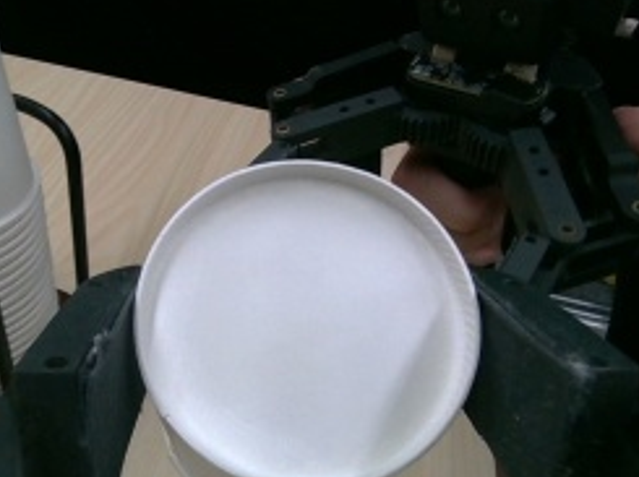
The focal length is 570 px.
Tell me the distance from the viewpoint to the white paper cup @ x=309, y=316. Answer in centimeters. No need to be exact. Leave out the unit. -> 9
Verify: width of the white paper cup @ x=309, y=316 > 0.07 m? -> no
